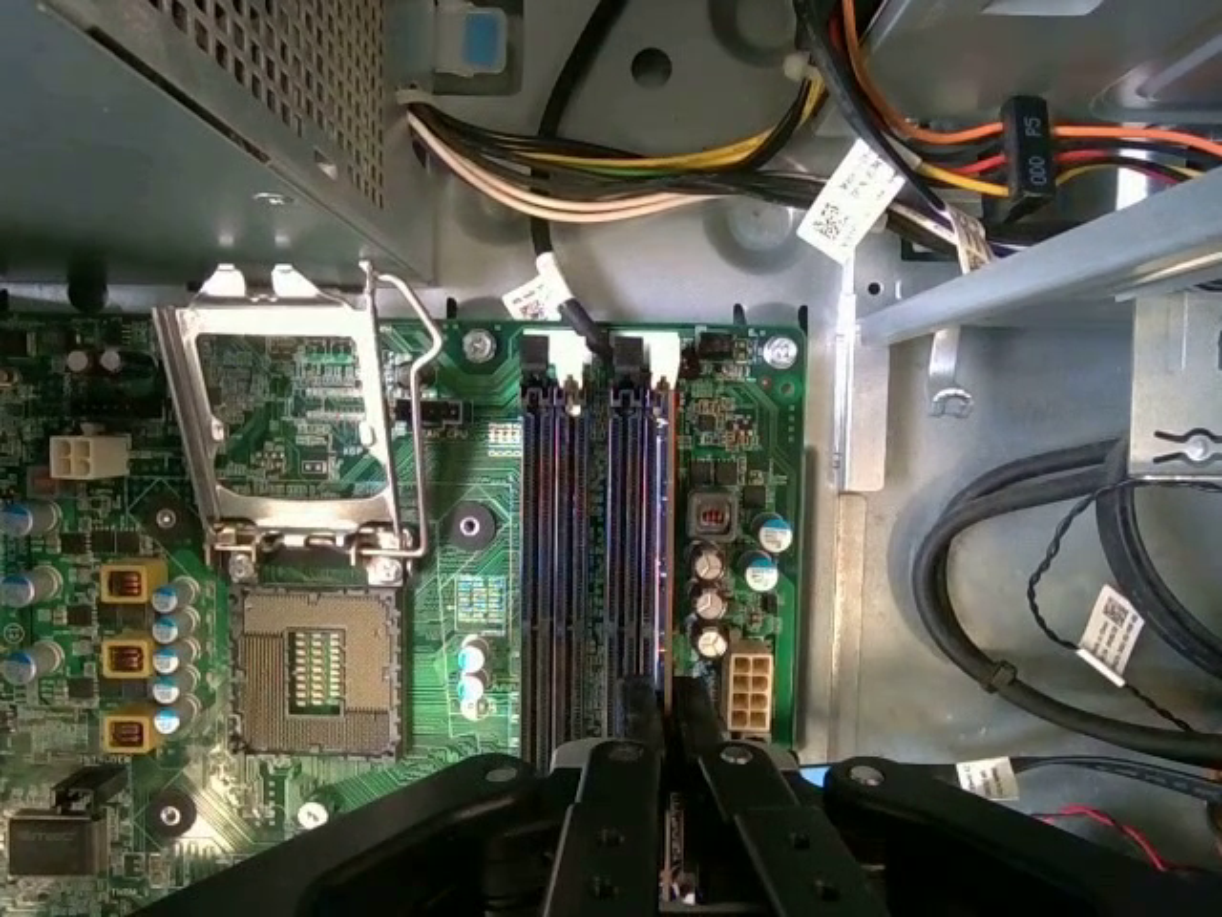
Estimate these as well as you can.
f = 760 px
<question>Wider than 0.02 metres? I mean the processor socket seen at x=308, y=669. Write 1 for yes and 0 for no.</question>
<answer>1</answer>
